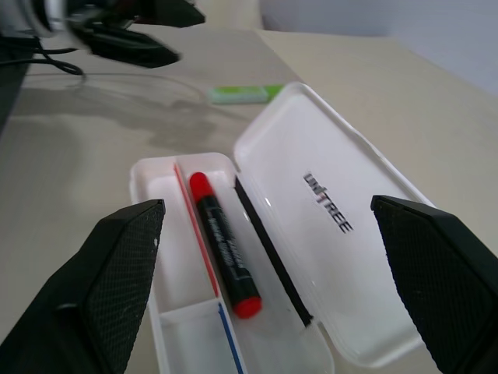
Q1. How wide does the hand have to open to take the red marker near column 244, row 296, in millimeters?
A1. 17 mm

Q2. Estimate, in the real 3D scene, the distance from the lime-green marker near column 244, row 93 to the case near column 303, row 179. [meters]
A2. 0.223 m

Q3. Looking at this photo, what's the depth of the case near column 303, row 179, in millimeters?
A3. 222 mm

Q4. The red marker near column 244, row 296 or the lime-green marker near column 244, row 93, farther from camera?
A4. The lime-green marker

